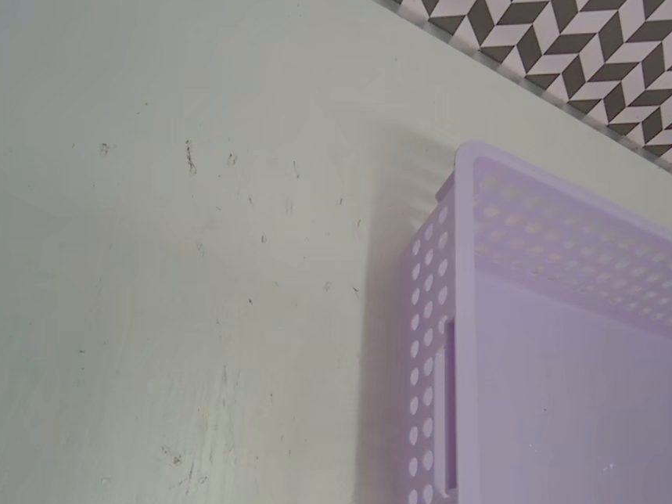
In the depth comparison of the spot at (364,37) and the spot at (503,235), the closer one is the spot at (503,235).
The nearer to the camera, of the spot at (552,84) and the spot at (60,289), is the spot at (60,289).
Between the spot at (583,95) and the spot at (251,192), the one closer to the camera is the spot at (251,192).
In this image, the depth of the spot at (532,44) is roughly 470 mm.
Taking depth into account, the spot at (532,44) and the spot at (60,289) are 404 mm apart.
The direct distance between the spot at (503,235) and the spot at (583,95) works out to 252 mm.
